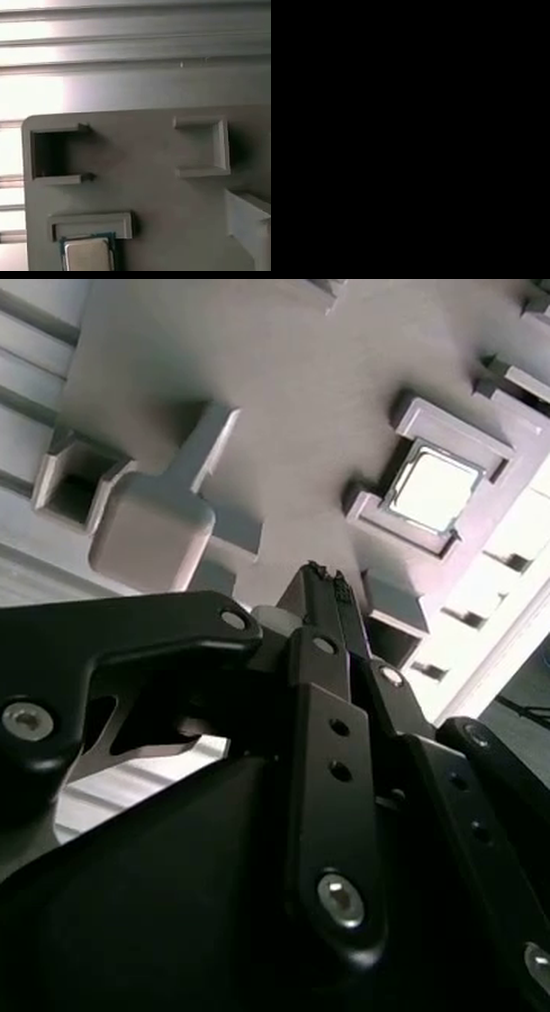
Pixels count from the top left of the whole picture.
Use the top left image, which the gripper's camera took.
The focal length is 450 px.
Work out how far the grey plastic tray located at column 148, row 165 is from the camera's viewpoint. Close to 31.6 cm.
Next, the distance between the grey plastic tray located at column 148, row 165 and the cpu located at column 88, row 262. Looks like 7.8 cm.
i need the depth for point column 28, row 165 Approximately 28.1 cm.
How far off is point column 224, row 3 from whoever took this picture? Maybe 32.3 cm.
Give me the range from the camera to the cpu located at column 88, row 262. Maybe 30.3 cm.
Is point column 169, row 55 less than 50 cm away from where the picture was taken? yes
